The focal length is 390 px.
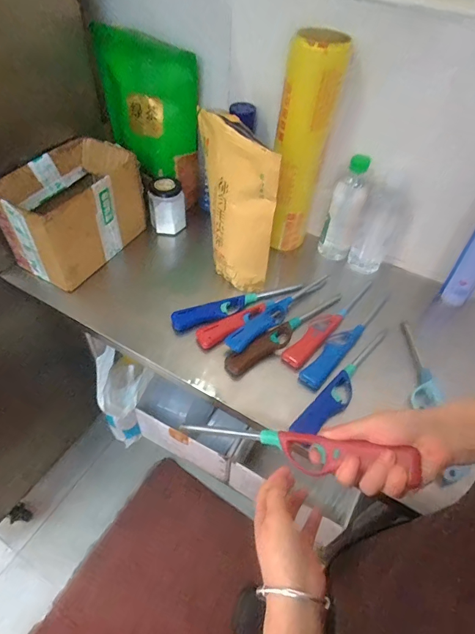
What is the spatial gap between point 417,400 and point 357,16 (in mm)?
575

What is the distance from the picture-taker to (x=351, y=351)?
0.64 meters

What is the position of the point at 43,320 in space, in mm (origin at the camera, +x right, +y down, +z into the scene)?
(-507, 8, 1004)

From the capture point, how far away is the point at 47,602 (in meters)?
1.05

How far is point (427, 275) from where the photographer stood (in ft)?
2.53

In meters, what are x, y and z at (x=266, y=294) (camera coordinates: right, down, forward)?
(0.053, -0.043, 0.708)

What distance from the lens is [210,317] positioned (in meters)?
0.66

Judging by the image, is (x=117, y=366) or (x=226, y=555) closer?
(x=117, y=366)

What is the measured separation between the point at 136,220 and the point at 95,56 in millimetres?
301

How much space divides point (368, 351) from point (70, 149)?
64.6 cm

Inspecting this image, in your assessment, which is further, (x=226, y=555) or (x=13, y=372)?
(x=226, y=555)

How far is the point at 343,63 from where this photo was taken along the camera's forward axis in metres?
0.55

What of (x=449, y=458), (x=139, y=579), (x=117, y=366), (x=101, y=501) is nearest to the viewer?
(x=449, y=458)

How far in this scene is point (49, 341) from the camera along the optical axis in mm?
1027

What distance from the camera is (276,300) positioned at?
27.52 inches

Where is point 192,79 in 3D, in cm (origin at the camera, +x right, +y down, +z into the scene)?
(-8.3, -43.4, 69.7)

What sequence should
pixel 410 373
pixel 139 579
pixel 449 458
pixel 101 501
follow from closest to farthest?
pixel 449 458
pixel 410 373
pixel 139 579
pixel 101 501

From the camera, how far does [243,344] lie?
610 mm

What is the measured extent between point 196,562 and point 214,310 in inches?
32.47

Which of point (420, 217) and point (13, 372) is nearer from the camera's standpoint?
point (420, 217)

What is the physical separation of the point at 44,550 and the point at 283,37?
1368mm

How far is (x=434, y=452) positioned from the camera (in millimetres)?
359

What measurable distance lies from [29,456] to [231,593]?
66.0cm
